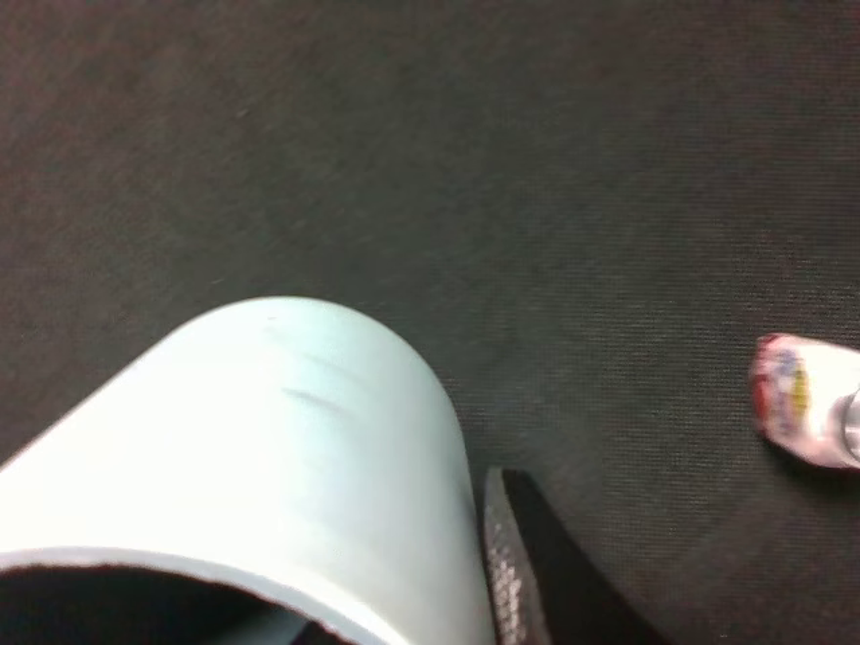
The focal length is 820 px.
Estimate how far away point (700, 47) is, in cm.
31.0
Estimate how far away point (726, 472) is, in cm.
32.5
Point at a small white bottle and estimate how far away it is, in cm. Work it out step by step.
Position in the image: (806, 405)
Edge pixels: (804, 337), (804, 461)
Apparent size = 461 - 337 = 124 px
True size ~ 4.5 cm
Depth = focal length * true size / apparent size = 820 * 4.5 / 124 = 29.8 cm
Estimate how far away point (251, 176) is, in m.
0.32
